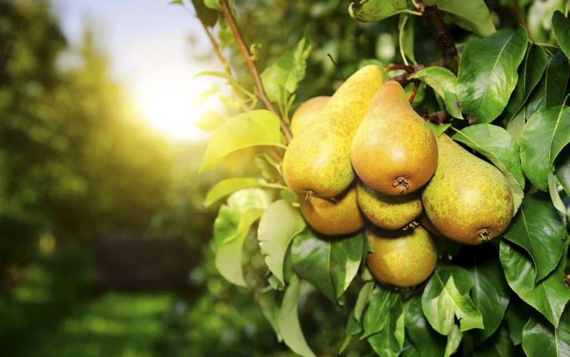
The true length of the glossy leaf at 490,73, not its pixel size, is 0.07 meters.
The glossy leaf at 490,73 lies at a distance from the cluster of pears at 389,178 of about 0.11 meters.
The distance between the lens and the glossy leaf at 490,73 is 0.53 meters.
